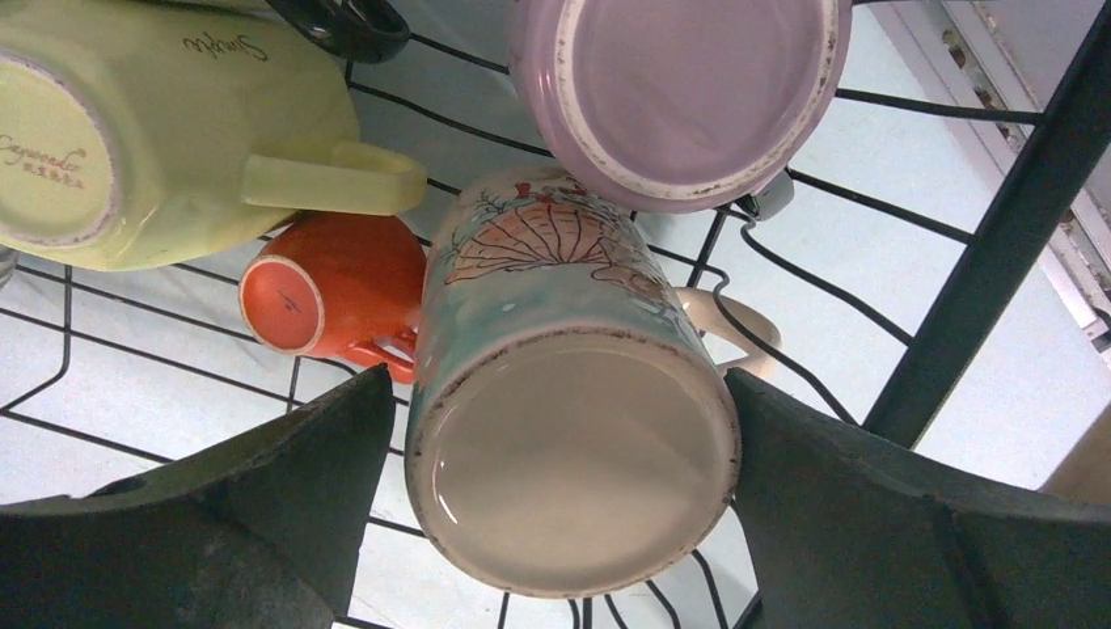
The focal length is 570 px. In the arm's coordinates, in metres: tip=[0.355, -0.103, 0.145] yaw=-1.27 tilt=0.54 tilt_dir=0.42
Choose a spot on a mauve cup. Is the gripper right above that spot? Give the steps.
Mauve cup: pixel (676, 91)
Where the gripper would land: (554, 378)
Gap right in the picture ~ 0.029 m
Gap up in the picture ~ 0.071 m
Picture right, in the arm's axes = (cos(yaw), sin(yaw)) = (cos(-1.27), sin(-1.27)) = (0.296, -0.955)
Picture up, in the arm's axes = (-sin(yaw), cos(yaw)) = (0.955, 0.296)
Move = gap right * picture right + gap up * picture up = 0.029 * (0.296, -0.955) + 0.071 * (0.955, 0.296) = (0.076, -0.007) m
New position = tip + move = (0.355, -0.103) + (0.076, -0.007) = (0.431, -0.110) m
Distance to move = sqrt(0.076**2 + (-0.007)**2) = 0.076 m
Lined up (within 0.02 m)? 0.076 >= 0.02, so no
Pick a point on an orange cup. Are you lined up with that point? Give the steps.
Orange cup: pixel (333, 278)
Where the gripper would land: (554, 378)
Gap right in the picture ~ -0.079 m
Gap up in the picture ~ 0.013 m
Picture right, in the arm's axes = (cos(yaw), sin(yaw)) = (cos(-1.27), sin(-1.27)) = (0.296, -0.955)
Picture up, in the arm's axes = (-sin(yaw), cos(yaw)) = (0.955, 0.296)
Move = gap right * picture right + gap up * picture up = -0.079 * (0.296, -0.955) + 0.013 * (0.955, 0.296) = (-0.011, 0.079) m
New position = tip + move = (0.355, -0.103) + (-0.011, 0.079) = (0.344, -0.024) m
Distance to move = sqrt((-0.011)**2 + 0.079**2) = 0.080 m
Lined up (within 0.02 m)? 0.080 >= 0.02, so no
